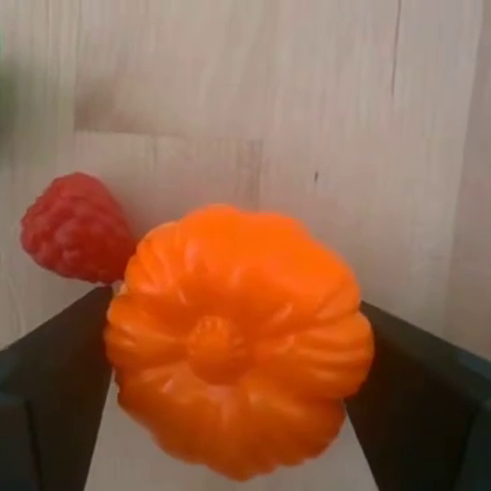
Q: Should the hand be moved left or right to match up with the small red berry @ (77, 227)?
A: left
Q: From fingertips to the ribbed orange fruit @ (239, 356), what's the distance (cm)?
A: 3.2 cm
